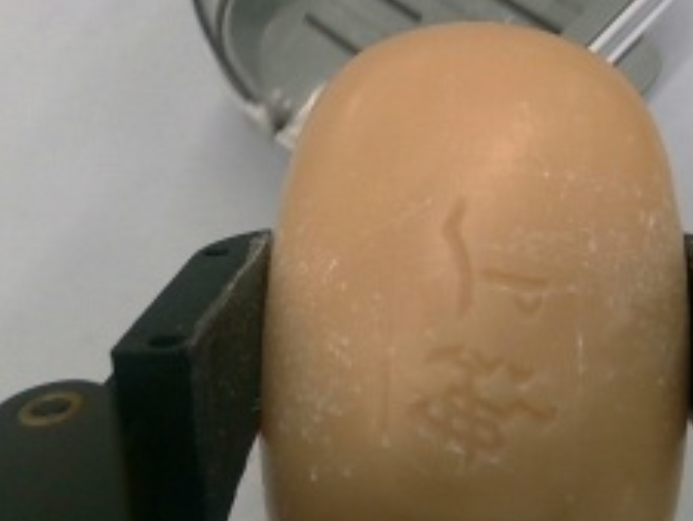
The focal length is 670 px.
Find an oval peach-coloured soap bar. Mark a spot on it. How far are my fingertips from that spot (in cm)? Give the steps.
Where the fingertips would meet: at (457, 267), depth ≈ 10.8 cm
Oval peach-coloured soap bar: at (475, 312), depth ≈ 7.5 cm
Forward = object depth − fingertip depth = 7.5 − 10.8 = -3.3 cm
Right of the fingertips ≈ 0.1 cm
Down from the fingertips ≈ 0.6 cm
Straight-line distance = √(forward² + right² + down²) = √((-3.3)² + 0.1² + 0.6²) = 3.4 cm
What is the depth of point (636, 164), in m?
0.086
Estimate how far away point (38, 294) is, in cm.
18.2
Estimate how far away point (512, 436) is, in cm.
7.4
